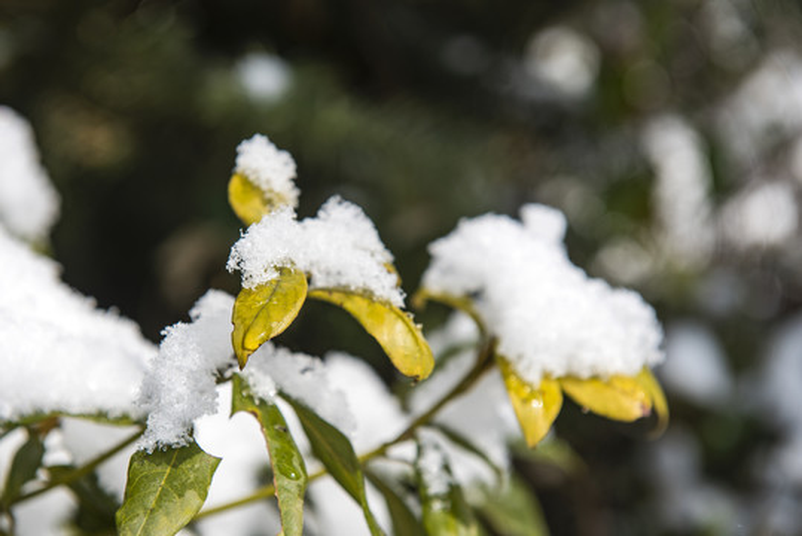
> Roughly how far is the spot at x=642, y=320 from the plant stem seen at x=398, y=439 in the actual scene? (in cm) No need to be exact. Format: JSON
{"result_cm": 8}
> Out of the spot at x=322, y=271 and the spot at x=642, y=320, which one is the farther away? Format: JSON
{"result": "spot at x=642, y=320"}
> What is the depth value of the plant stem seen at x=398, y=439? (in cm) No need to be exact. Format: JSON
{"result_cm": 29}
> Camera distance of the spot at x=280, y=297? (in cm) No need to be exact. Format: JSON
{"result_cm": 24}
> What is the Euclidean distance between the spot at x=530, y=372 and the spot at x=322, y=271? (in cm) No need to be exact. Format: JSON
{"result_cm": 6}
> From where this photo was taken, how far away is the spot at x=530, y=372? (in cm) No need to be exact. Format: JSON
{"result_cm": 28}
